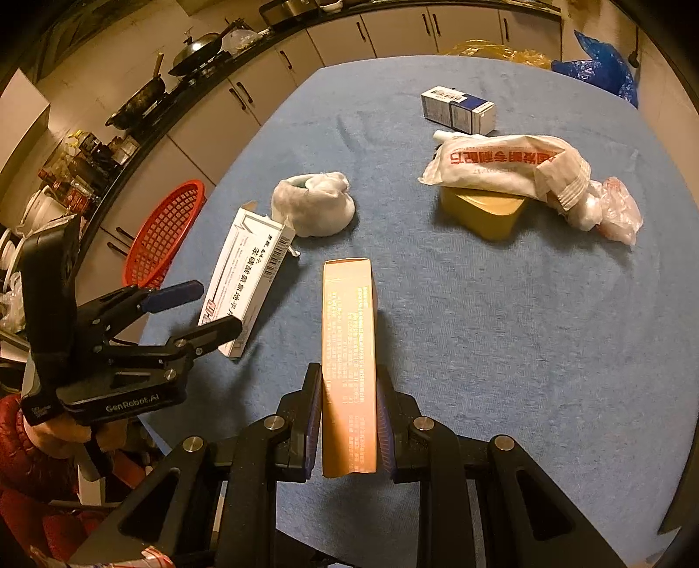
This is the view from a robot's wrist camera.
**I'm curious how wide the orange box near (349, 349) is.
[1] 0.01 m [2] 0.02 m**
2

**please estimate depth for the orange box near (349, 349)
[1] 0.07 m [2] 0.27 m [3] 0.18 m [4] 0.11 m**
4

